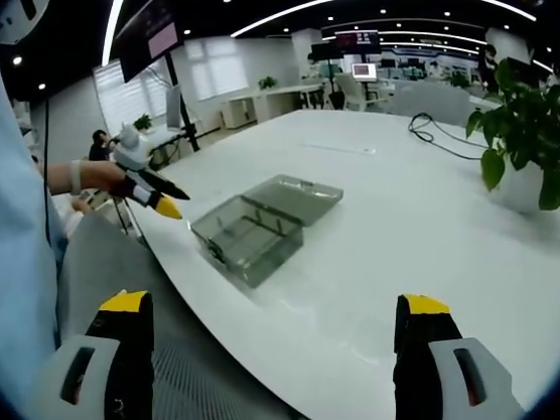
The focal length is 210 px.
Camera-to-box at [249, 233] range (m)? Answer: about 0.38 metres
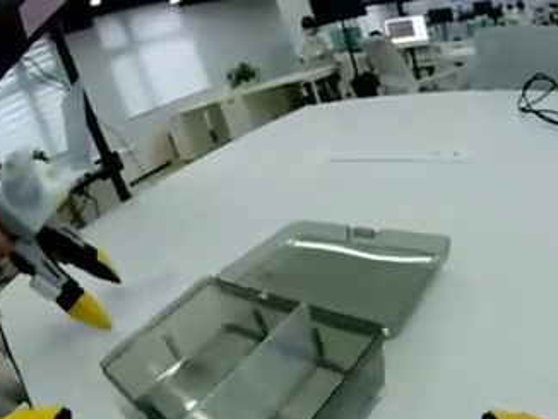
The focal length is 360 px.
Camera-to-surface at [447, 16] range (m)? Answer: about 5.23 metres
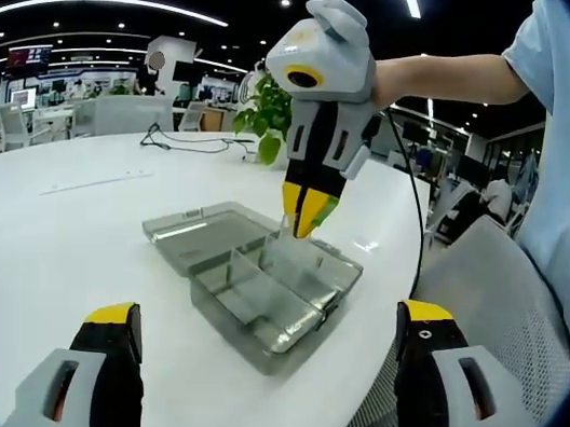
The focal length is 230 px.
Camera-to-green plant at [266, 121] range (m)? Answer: about 0.66 metres
